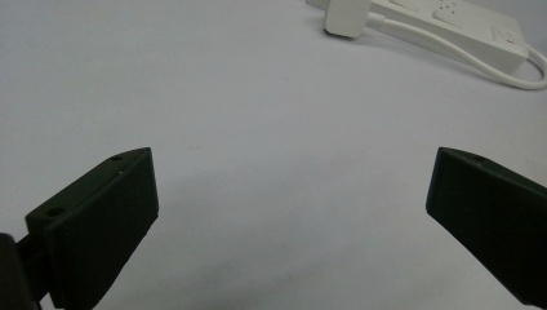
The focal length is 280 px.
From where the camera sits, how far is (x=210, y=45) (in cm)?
21.9

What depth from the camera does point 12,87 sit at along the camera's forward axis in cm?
16.1

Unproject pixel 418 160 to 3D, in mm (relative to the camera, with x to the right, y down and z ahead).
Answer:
(95, 4, 183)

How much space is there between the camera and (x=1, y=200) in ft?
0.404

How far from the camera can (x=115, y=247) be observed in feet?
0.225

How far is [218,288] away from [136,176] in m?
0.066

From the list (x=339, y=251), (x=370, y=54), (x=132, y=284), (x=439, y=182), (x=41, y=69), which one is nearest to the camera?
(x=439, y=182)

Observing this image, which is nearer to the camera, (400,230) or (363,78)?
(400,230)

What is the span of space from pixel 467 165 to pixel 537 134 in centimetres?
21.4

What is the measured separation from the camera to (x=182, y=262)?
12.1 centimetres

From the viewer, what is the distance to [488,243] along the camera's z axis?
0.244 ft

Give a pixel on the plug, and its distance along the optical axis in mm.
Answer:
[347, 20], 249 mm

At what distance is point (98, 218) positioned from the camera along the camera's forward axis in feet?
0.204

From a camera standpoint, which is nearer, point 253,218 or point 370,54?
point 253,218

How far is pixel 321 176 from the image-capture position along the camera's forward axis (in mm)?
162

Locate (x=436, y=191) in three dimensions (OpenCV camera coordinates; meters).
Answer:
(0.053, 0.012, 0.091)

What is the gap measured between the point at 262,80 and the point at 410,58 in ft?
0.501

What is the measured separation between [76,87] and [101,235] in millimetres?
147
